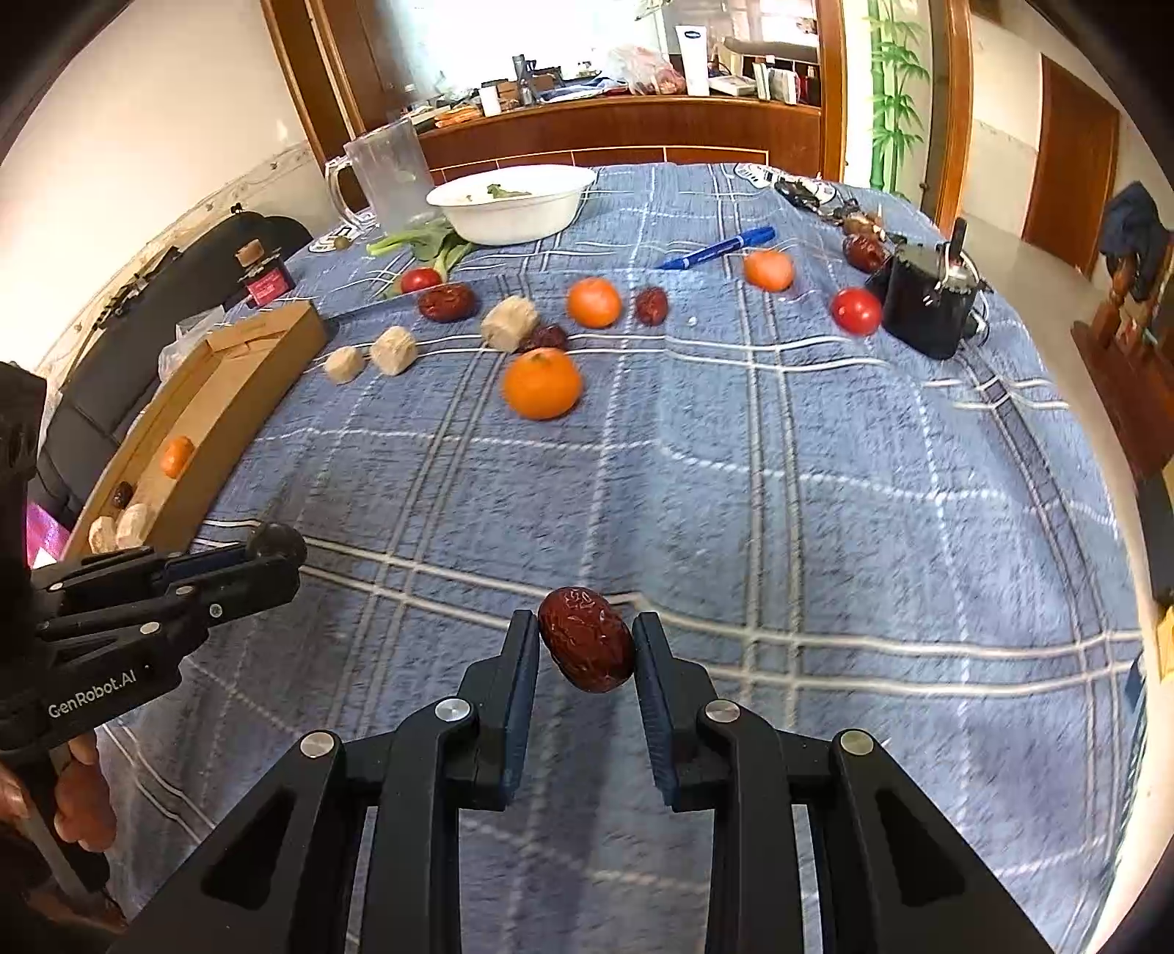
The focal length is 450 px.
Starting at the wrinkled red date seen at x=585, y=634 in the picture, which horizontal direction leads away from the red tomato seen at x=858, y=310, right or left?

left

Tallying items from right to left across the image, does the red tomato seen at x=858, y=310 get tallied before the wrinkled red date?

yes

